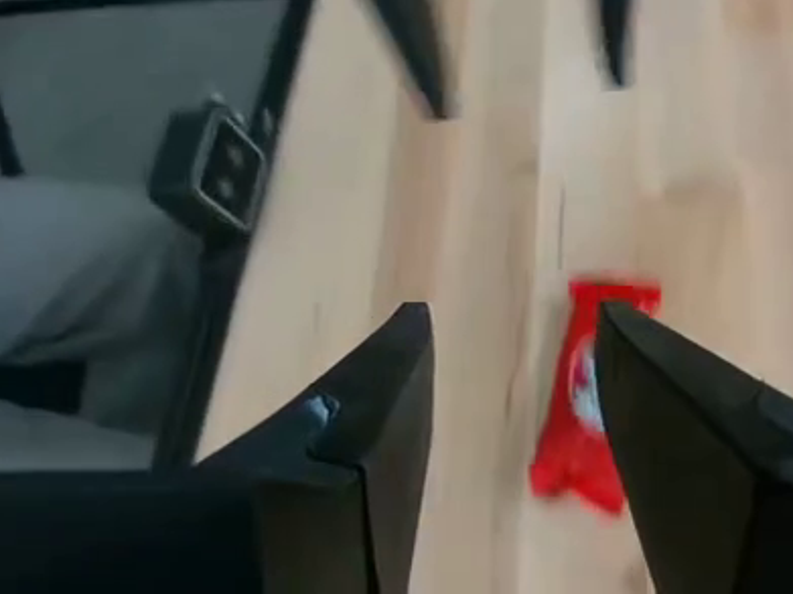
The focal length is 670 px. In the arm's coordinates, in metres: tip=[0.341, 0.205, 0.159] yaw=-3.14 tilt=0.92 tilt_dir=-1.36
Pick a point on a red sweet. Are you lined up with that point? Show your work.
Red sweet: pixel (572, 465)
Going straight down, the gripper lands at: (603, 482)
Error right in the picture ≈ -0.010 m
Error up in the picture ≈ 0.006 m
Picture right, in the arm's axes = (cos(yaw), sin(yaw)) = (cos(-3.14), sin(-3.14)) = (-1.000, -0.002)
Picture up, in the arm's axes = (-sin(yaw), cos(yaw)) = (0.002, -1.000)
Move = error right × picture right + error up × picture up = -0.010 × (-1.000, -0.002) + 0.006 × (0.002, -1.000) = (0.010, -0.006) m
Goal = tip + move = (0.341, 0.205) + (0.010, -0.006) = (0.351, 0.199) m
Distance to move = √(0.010² + (-0.006)²) = 0.012 m
Lined up (within 0.02 m)? 0.012 < 0.02, so yes
